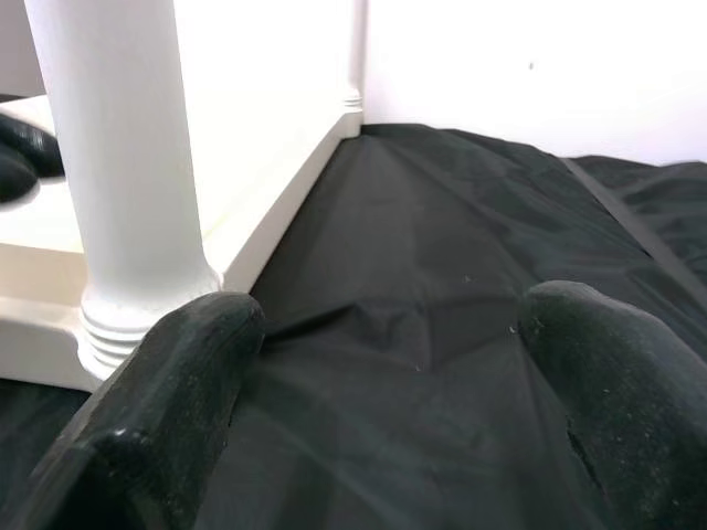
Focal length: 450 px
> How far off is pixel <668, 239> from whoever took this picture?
35.4 cm
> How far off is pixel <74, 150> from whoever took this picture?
12.3 cm
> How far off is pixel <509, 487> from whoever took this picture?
15.2 cm
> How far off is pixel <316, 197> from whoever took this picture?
39.0 cm
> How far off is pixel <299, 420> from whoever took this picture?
16.9 cm
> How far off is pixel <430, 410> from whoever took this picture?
18.1 cm
